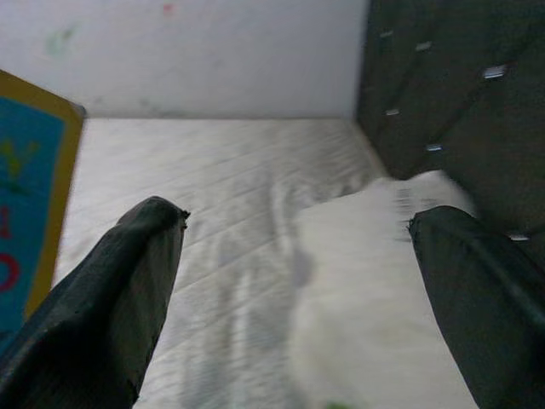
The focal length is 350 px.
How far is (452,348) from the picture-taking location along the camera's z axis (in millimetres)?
85

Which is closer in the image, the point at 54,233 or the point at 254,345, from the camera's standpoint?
the point at 54,233

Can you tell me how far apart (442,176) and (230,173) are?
55.6 centimetres

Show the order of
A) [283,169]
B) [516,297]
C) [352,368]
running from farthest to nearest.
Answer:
1. [283,169]
2. [352,368]
3. [516,297]

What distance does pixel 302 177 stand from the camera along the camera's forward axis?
0.962 meters

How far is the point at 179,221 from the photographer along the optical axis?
0.318 ft

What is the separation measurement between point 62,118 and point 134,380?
22.1 centimetres

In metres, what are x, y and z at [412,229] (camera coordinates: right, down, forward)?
(0.044, 0.008, 0.109)

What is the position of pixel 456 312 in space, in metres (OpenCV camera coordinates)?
(0.043, 0.026, 0.082)

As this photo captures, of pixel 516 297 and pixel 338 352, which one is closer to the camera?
pixel 516 297

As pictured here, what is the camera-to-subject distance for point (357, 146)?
1.126 meters

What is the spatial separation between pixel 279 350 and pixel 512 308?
1.691 feet

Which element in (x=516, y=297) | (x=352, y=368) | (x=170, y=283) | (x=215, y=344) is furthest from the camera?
(x=215, y=344)

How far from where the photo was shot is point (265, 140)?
1.172 m

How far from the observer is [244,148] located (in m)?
1.121

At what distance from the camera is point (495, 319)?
0.068 metres

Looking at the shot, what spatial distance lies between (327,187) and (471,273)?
33.58 inches

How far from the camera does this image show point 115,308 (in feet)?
0.199

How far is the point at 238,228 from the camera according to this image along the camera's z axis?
2.545ft

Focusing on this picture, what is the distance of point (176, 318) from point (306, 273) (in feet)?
0.773

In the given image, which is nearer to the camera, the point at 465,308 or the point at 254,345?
the point at 465,308

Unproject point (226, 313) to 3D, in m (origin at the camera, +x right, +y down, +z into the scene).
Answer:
(-0.078, 0.187, 0.586)
